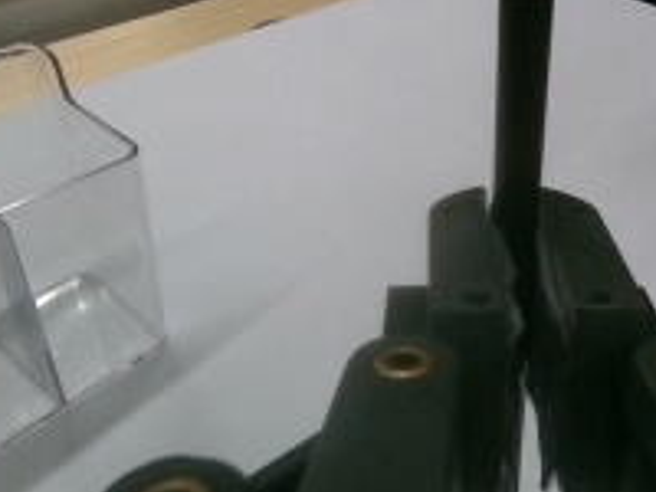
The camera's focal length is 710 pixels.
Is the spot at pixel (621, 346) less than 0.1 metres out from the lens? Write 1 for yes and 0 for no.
1
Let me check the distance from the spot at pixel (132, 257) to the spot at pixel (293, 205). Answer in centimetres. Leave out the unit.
11.6
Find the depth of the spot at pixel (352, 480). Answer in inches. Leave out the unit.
2.2
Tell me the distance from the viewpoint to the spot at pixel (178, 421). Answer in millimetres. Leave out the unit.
255
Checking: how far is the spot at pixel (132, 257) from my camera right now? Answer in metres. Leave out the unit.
0.244
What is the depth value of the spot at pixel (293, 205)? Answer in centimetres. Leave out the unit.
34.7
